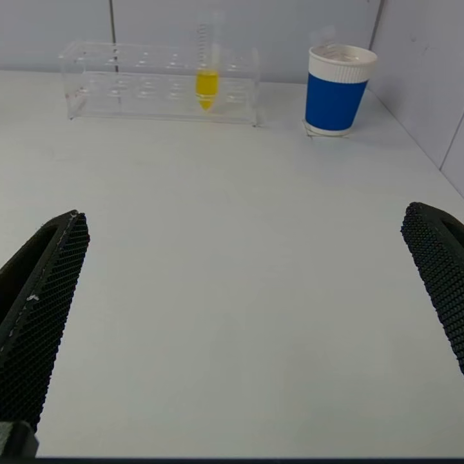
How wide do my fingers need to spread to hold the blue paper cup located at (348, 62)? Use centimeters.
6.2 cm
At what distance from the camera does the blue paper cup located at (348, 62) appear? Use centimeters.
49.9 cm
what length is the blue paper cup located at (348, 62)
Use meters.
0.108 m
